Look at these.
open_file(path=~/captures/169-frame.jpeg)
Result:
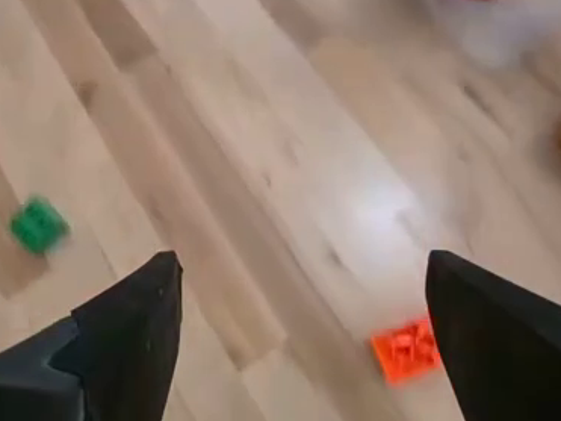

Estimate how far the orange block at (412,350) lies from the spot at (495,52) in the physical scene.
approximately 22.9 centimeters
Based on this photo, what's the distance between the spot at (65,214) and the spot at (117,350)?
approximately 35.5 centimeters
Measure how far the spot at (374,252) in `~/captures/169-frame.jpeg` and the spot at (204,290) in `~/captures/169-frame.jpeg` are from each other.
approximately 12.6 centimeters
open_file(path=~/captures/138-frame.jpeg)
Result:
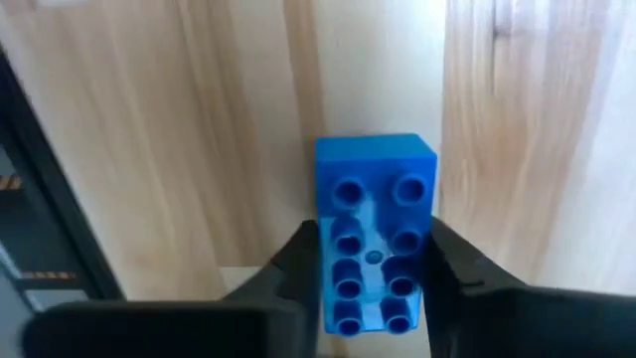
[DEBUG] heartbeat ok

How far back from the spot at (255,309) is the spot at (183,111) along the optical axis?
approximately 6.2 centimeters
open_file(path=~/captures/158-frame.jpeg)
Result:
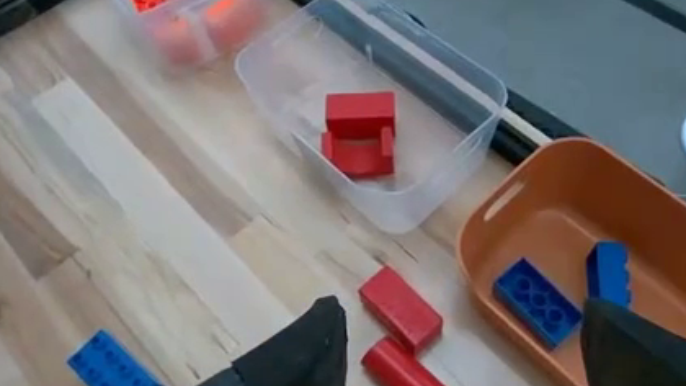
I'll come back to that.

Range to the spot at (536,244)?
approximately 41.2 centimeters
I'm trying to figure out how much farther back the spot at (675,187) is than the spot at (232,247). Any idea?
approximately 85.6 centimeters
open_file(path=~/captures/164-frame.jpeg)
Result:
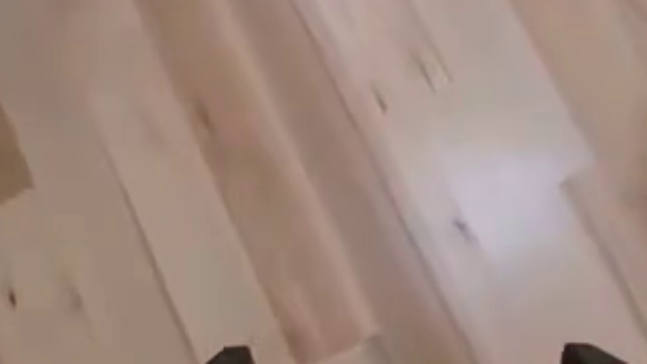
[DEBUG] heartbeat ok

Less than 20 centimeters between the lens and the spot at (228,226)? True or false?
false
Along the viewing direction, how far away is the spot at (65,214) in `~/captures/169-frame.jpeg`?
approximately 39.1 centimeters
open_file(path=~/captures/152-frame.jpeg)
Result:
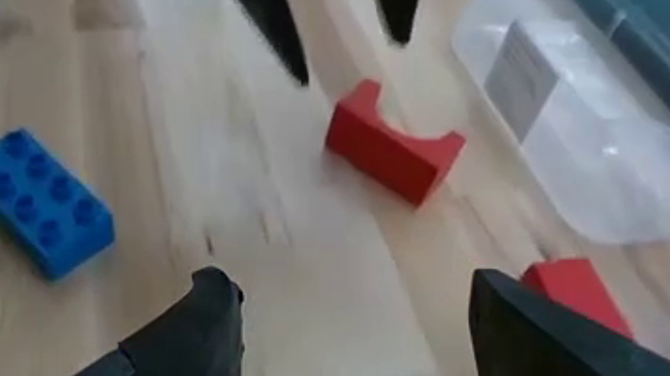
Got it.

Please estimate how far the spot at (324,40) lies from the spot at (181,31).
approximately 8.7 centimeters
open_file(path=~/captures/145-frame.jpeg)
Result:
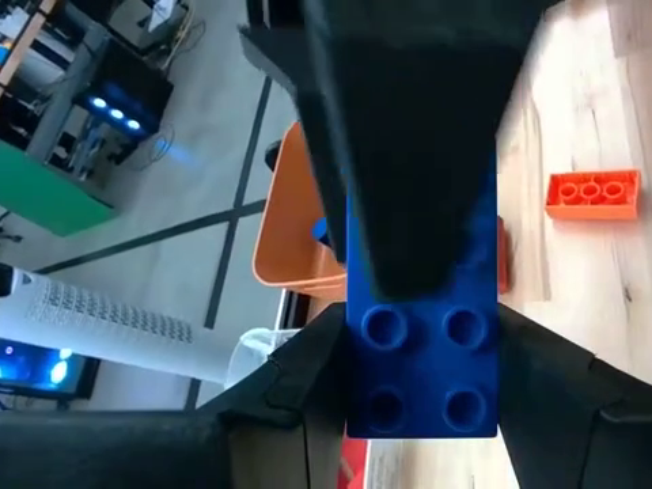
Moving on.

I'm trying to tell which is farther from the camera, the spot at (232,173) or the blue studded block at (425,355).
the spot at (232,173)
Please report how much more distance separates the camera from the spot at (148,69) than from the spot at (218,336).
approximately 216.0 centimeters
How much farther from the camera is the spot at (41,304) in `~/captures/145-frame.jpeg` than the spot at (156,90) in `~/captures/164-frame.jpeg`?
79.6 centimeters
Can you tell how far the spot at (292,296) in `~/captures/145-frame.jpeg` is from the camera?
approximately 47.9 centimeters
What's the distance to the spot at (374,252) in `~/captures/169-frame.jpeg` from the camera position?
approximately 35.2 centimeters
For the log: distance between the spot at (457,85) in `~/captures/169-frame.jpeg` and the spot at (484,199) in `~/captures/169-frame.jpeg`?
approximately 8.9 centimeters
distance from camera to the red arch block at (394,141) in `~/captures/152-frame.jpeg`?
approximately 29.5 centimeters
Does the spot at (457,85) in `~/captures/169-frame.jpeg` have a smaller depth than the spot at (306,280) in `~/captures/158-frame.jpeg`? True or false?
true
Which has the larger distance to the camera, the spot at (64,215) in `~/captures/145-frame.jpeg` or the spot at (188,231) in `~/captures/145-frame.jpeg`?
the spot at (64,215) in `~/captures/145-frame.jpeg`
